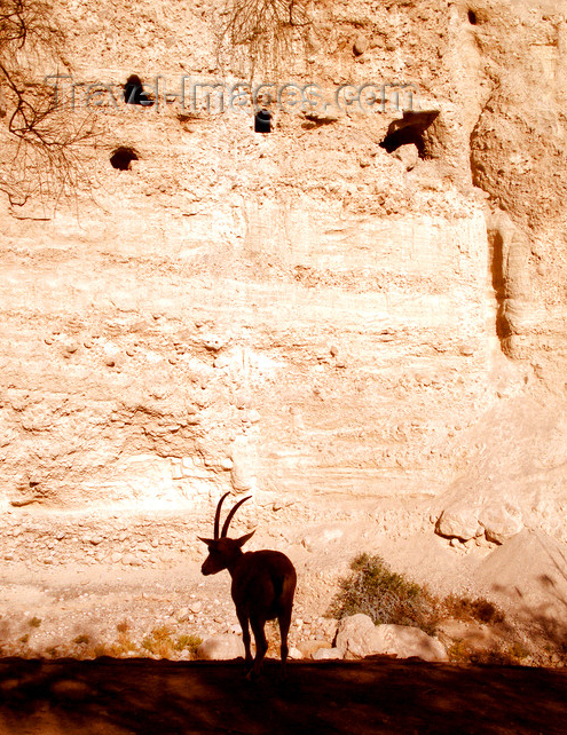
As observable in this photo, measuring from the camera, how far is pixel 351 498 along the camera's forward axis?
8551 mm

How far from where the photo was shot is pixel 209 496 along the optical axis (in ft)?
27.0

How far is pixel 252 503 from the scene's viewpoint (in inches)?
327

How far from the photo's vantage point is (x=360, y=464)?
28.3 ft

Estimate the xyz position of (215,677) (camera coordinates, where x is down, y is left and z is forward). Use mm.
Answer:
(2132, 465, 4530)

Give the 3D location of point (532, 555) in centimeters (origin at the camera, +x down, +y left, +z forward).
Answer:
(217, -287, 759)

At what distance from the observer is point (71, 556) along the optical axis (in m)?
7.80

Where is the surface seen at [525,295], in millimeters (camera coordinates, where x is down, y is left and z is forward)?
(-1011, -3417, 9368)

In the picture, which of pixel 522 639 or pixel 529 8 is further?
pixel 529 8

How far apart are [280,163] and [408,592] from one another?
18.4ft

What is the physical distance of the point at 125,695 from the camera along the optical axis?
403 centimetres

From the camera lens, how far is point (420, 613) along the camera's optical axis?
23.2 ft

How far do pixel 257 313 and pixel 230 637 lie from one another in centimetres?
395

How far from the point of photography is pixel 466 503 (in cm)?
830

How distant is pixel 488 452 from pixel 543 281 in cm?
260

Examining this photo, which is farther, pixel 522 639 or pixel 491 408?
pixel 491 408

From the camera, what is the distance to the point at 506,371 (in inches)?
371

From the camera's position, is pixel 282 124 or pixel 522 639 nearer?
pixel 522 639

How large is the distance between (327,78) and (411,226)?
2.27 m

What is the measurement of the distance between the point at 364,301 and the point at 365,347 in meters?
0.62

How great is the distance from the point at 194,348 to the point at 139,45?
389 centimetres
